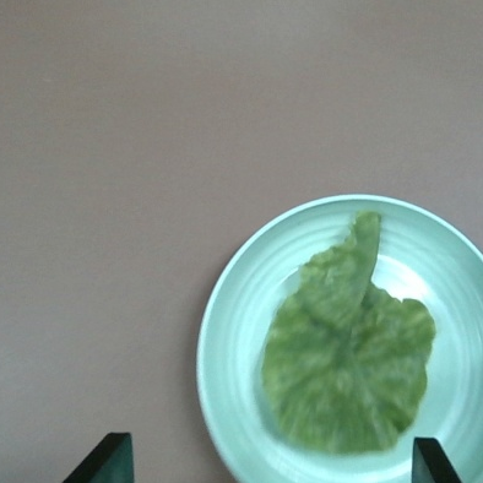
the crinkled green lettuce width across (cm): 10.0
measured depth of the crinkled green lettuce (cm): 28.5
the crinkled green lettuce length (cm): 14.6
